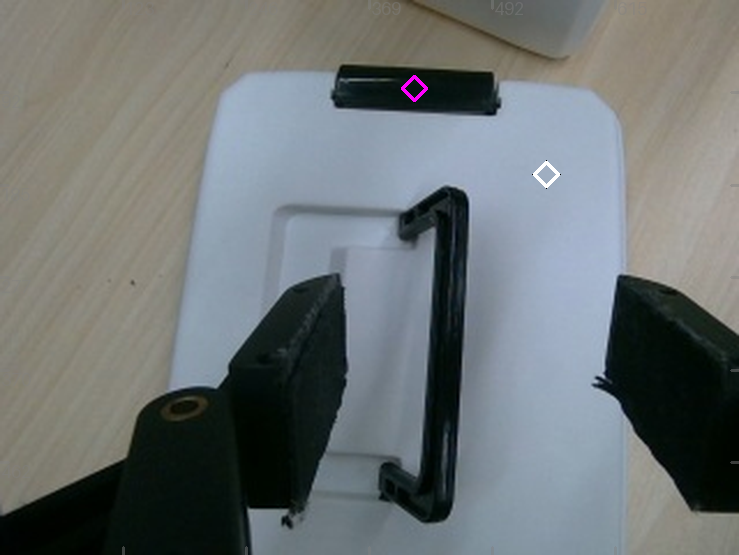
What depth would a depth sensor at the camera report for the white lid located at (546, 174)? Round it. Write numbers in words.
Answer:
Twenty centimetres.
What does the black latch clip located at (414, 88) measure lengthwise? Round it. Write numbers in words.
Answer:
Seven centimetres.
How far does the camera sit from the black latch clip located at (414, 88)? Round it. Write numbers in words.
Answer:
Twenty-one centimetres.
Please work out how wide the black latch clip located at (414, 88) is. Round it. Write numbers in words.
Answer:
Two centimetres.
